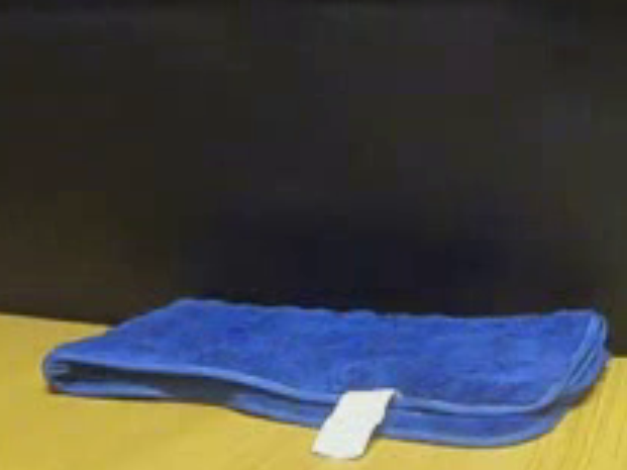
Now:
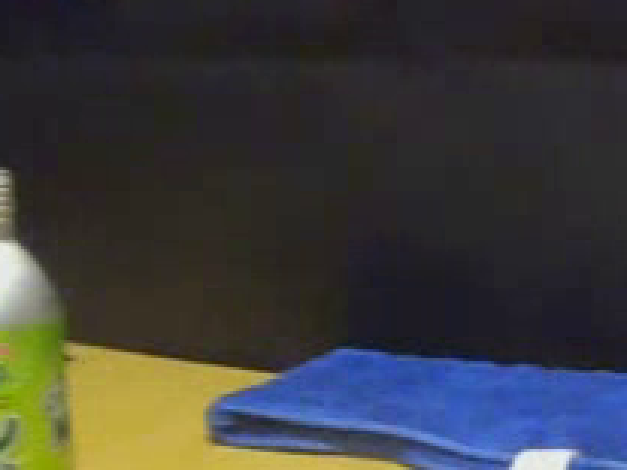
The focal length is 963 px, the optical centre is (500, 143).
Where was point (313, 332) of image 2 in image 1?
[147, 281]
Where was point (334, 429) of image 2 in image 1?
[165, 375]
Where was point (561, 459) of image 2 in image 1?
[383, 399]
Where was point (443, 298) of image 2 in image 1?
[274, 247]
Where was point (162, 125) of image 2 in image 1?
out of view
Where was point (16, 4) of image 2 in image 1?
out of view
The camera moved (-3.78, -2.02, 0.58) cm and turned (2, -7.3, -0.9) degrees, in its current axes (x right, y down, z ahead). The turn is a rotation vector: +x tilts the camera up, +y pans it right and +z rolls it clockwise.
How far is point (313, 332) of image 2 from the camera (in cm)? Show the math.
Match in image 1: (147, 281)
Lens distortion: too large to triangulate
Depth: about 74.7 cm
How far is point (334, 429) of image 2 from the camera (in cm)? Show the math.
Match in image 1: (165, 375)
Lens distortion: too large to triangulate
Depth: about 58.5 cm
